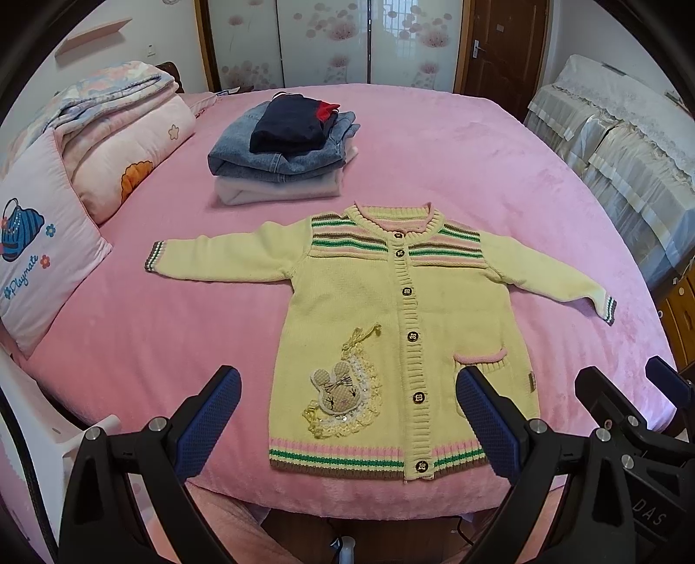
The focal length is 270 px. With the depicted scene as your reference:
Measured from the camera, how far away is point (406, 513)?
0.695ft

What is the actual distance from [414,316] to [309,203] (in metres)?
0.294

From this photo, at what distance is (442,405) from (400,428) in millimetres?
52

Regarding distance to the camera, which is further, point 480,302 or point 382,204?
point 382,204

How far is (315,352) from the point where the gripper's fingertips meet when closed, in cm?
17.4

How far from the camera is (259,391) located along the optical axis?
0.275 m

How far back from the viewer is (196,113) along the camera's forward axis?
3.303ft

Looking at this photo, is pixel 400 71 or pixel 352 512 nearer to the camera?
pixel 352 512

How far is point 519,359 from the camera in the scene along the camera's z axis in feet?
0.911

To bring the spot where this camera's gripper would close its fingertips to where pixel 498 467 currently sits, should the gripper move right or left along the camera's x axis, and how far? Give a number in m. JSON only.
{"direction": "right", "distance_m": 0.051}

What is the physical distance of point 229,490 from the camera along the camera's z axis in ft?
0.711

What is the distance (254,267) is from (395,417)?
0.278 metres

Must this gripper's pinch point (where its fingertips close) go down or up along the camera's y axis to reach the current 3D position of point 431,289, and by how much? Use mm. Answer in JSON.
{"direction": "up", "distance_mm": 41}

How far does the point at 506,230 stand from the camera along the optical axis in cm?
43.1

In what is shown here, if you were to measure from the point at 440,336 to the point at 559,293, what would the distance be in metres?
0.242

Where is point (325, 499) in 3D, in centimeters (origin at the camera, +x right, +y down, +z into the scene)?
(-2.2, 21.6, 21.8)

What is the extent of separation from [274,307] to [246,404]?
0.131 m

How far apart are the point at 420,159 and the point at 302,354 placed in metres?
0.548

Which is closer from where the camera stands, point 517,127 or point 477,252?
point 477,252

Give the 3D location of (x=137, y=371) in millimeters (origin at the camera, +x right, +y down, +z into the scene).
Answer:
(-294, 109, 279)

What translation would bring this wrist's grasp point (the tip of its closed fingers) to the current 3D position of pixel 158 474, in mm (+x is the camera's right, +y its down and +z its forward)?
(-48, 11, -88)

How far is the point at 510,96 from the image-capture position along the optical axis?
183.9 centimetres

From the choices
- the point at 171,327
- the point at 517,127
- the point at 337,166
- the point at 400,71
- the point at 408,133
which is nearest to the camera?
the point at 171,327

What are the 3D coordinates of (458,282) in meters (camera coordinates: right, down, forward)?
(0.157, -0.016, 0.352)

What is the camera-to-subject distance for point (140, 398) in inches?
10.12

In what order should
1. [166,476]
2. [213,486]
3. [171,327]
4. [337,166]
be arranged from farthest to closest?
[337,166] > [171,327] > [213,486] > [166,476]

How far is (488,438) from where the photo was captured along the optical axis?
75 mm
